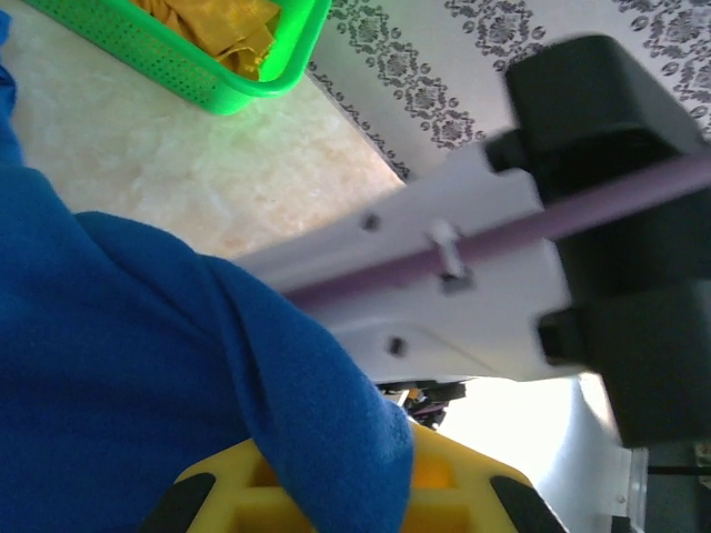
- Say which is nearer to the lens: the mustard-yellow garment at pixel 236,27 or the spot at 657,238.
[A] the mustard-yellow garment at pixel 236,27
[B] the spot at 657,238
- [B] the spot at 657,238
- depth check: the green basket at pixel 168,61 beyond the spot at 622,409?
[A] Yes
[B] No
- [A] Yes
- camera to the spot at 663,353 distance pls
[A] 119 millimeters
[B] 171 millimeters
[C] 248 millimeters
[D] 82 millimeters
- [D] 82 millimeters
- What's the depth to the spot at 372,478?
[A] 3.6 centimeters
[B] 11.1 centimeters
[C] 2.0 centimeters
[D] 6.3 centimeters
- [D] 6.3 centimeters
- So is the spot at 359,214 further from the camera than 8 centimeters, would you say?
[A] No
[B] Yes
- [B] Yes
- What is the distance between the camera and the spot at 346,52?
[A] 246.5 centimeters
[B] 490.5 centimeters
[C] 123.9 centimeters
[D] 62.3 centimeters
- [D] 62.3 centimeters
